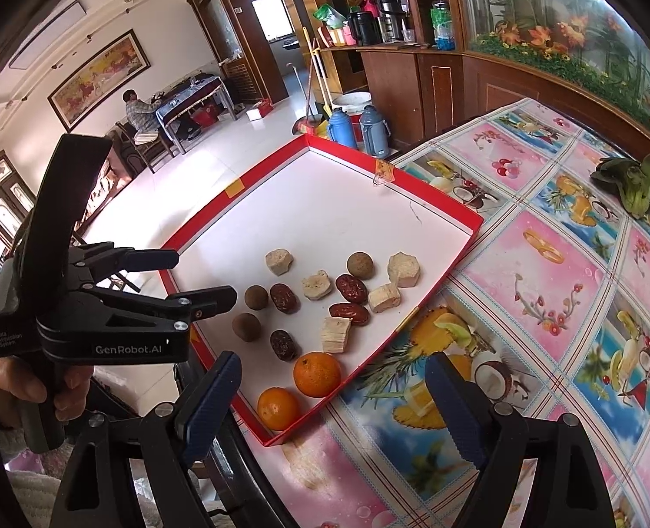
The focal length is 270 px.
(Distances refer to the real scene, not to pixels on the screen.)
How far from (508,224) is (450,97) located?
132.5cm

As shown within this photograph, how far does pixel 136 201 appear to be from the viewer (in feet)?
8.50

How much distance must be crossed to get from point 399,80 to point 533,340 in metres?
1.51

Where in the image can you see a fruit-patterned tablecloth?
(563,287)

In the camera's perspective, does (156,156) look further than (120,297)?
Yes

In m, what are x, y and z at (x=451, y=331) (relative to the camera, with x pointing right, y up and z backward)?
(0.100, -0.053, -0.190)

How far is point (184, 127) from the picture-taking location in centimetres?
302.6

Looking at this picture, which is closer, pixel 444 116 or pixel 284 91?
pixel 444 116

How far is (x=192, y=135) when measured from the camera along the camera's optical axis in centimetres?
312.5

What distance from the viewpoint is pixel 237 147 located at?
2.46 m

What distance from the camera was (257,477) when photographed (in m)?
0.15

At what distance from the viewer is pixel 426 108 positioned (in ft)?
4.03

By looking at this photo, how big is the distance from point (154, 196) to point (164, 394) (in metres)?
2.21

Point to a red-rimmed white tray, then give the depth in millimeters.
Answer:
(463,252), 204 millimeters

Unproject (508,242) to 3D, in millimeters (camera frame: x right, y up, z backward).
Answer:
(183, 25, -222)

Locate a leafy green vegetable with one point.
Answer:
(628, 183)

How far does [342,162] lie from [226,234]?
6.64 inches

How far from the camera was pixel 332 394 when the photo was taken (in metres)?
0.16

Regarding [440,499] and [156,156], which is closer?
[440,499]

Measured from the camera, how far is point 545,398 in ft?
0.43
